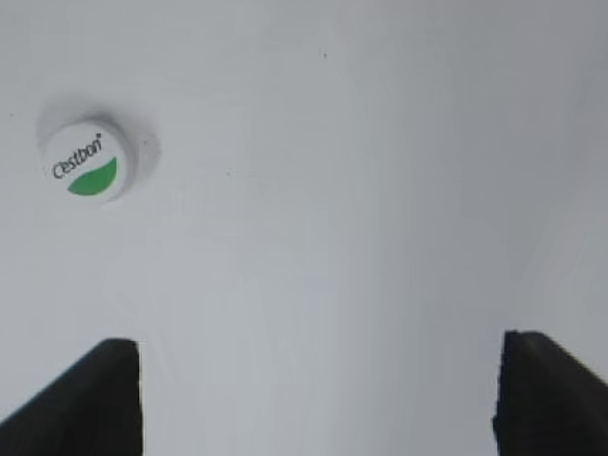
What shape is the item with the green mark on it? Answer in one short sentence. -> It is round.
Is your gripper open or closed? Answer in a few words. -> It is open.
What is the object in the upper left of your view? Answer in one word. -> Cap
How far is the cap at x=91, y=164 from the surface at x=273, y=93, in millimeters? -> 68 millimeters
